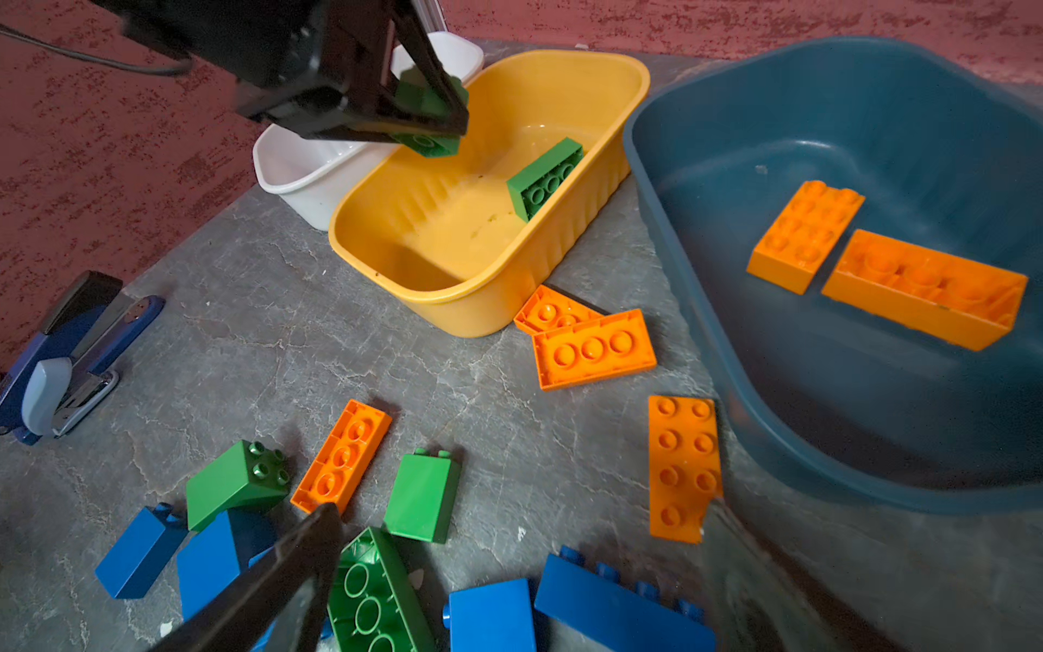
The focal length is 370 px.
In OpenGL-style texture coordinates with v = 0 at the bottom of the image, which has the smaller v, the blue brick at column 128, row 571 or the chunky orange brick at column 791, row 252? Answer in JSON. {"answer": "the blue brick"}
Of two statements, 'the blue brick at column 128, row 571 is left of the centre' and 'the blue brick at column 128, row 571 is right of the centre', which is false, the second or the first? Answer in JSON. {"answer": "the second"}
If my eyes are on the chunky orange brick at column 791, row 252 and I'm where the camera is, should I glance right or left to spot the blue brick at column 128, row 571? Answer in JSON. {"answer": "left"}
